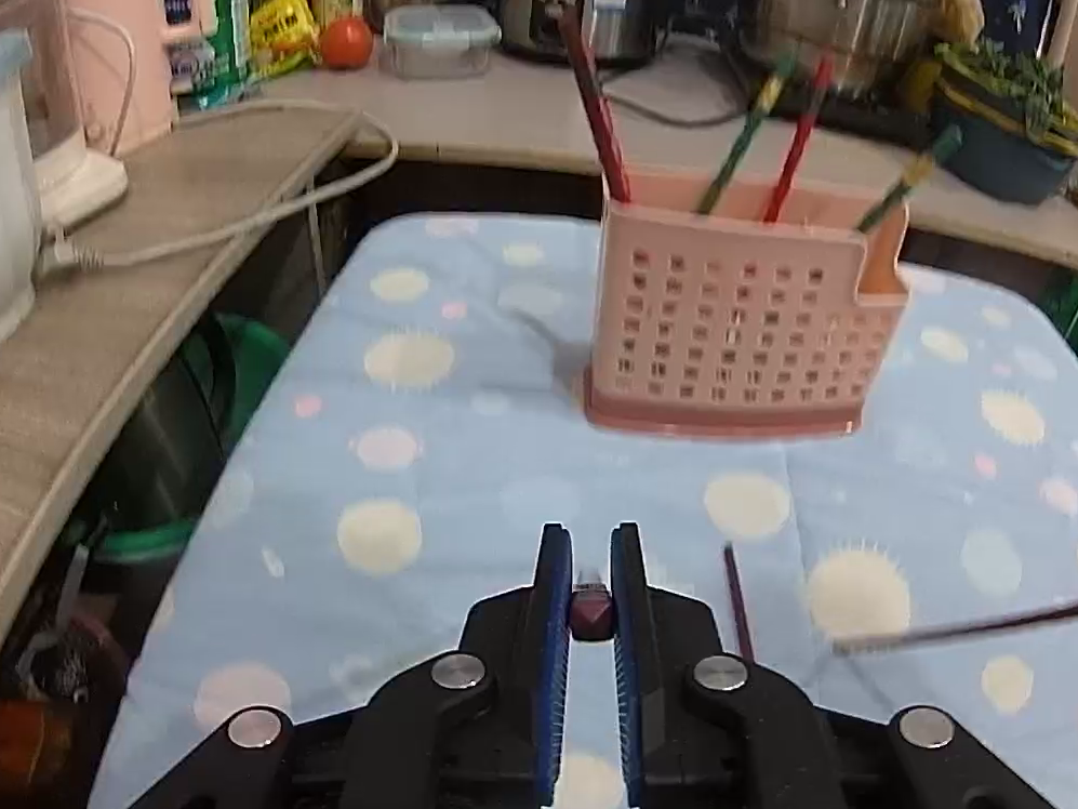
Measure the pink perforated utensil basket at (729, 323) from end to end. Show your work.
Physical size ≈ 15.6 cm
Endpoints: (737, 436), (761, 182)
Size in pixels = sqrt((761 - 737)^2 + (436 - 182)^2) = 255 px
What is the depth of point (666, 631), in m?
0.088
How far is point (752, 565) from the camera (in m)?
0.337
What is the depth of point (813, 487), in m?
0.381
